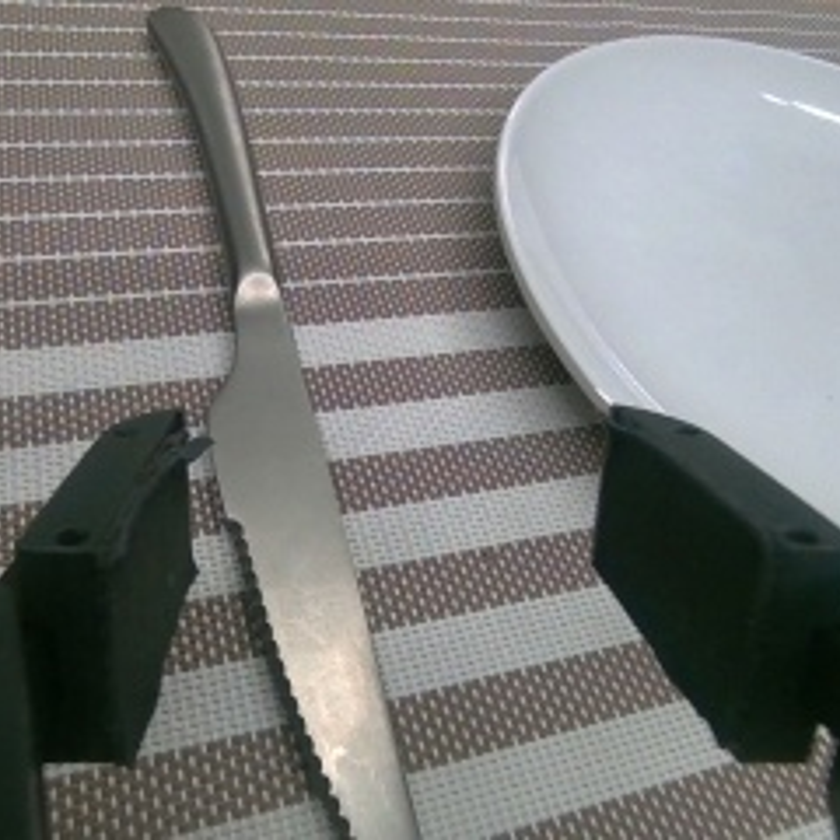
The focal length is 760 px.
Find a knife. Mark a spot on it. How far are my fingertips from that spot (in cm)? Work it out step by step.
Where the fingertips would meet: pixel (387, 462), depth ≈ 11.2 cm
Knife: pixel (271, 463), depth ≈ 13.8 cm
Forward = object depth − fingertip depth = 13.8 − 11.2 = 2.6 cm
Right of the fingertips ≈ -1.9 cm
Down from the fingertips ≈ 0.2 cm
Distance = √(forward² + right² + down²) = √(2.6² + (-1.9)² + 0.2²) = 3.2 cm
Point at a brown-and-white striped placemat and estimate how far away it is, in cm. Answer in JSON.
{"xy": [558, 747], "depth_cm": 12.3}
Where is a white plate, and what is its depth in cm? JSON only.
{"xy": [782, 236], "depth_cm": 20.8}
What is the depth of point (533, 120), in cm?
19.4
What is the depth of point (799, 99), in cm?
23.3
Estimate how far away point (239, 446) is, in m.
0.140
